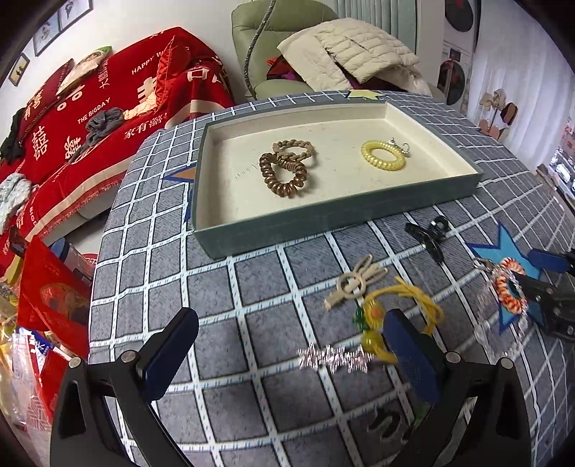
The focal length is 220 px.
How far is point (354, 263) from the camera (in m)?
0.157
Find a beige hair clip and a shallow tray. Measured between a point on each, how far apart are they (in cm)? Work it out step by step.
Beige hair clip: pixel (354, 282), depth ≈ 14.5 cm
Shallow tray: pixel (322, 219), depth ≈ 16.0 cm
Gap across the image ≈ 4.9 cm
Depth gap = 16.0 − 14.5 = 1.5 cm
Distance = √(gap across the image² + depth gap²) = √(4.9² + 1.5²) = 5.1 cm
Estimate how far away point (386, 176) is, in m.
0.209
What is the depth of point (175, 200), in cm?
21.6
